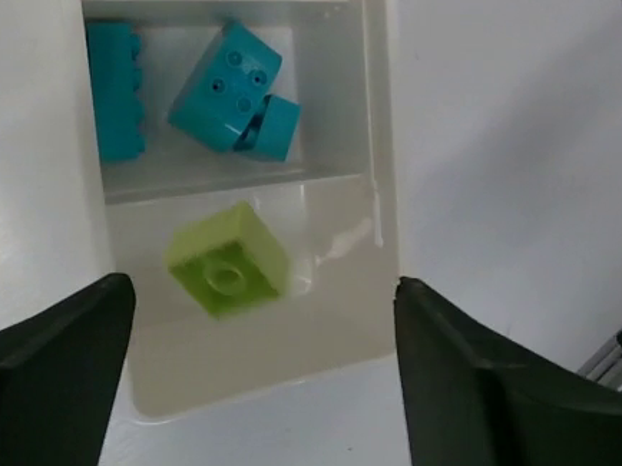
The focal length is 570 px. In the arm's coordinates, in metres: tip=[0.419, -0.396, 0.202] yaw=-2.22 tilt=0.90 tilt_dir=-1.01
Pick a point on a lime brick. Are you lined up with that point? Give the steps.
Lime brick: at (227, 261)
Going straight down, the gripper lands at: (139, 239)
Gap right in the image ~ 0.007 m
Gap up in the image ~ 0.002 m
Image right, in the arm's axes = (cos(yaw), sin(yaw)) = (cos(-2.22), sin(-2.22)) = (-0.605, -0.797)
Image up, in the arm's axes = (-sin(yaw), cos(yaw)) = (0.797, -0.605)
Move = gap right * image right + gap up * image up = 0.007 * (-0.605, -0.797) + 0.002 * (0.797, -0.605) = (-0.003, -0.007) m
Target = tip + move = (0.419, -0.396) + (-0.003, -0.007) = (0.416, -0.403) m
Length of the move = sqrt((-0.003)**2 + (-0.007)**2) = 0.008 m
Lined up (within 0.02 m)? 0.008 < 0.02, so yes
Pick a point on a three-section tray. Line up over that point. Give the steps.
Three-section tray: at (380, 92)
Going straight down, the gripper lands at: (139, 239)
Gap right in the image ~ 0.098 m
Gap up in the image ~ 0.073 m
Image right, in the arm's axes = (cos(yaw), sin(yaw)) = (cos(-2.22), sin(-2.22)) = (-0.605, -0.797)
Image up, in the arm's axes = (-sin(yaw), cos(yaw)) = (0.797, -0.605)
Move = gap right * image right + gap up * image up = 0.098 * (-0.605, -0.797) + 0.073 * (0.797, -0.605) = (-0.001, -0.122) m
Target = tip + move = (0.419, -0.396) + (-0.001, -0.122) = (0.418, -0.518) m
Length of the move = sqrt((-0.001)**2 + (-0.122)**2) = 0.122 m
Lined up before the move (within 0.02 m)? 0.122 >= 0.02, so no
